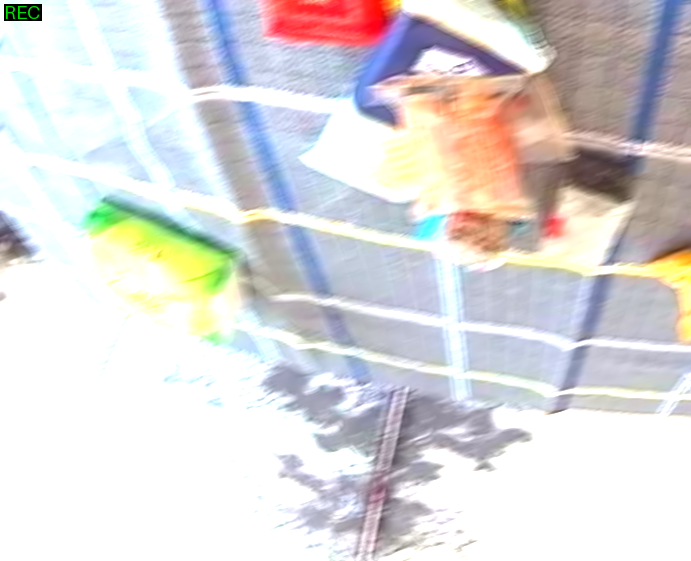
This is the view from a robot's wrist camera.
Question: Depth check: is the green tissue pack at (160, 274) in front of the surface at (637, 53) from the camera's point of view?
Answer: no

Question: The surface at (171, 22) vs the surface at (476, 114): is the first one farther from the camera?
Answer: yes

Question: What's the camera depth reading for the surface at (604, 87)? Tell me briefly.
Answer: The camera is separated from the surface at (604, 87) by 242mm.

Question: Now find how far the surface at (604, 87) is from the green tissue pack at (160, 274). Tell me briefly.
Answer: The distance from the green tissue pack at (160, 274) to the surface at (604, 87) is 365mm.

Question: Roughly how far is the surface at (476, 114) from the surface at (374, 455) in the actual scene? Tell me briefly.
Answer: The actual distance between the surface at (476, 114) and the surface at (374, 455) is close to 634mm.

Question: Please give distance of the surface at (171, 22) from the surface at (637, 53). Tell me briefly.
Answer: The direct distance between the surface at (171, 22) and the surface at (637, 53) works out to 232mm.

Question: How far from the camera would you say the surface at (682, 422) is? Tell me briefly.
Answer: The surface at (682, 422) sits 704mm from the camera.

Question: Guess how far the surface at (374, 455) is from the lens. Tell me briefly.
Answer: From the viewpoint of this photo, the surface at (374, 455) is 770mm away.

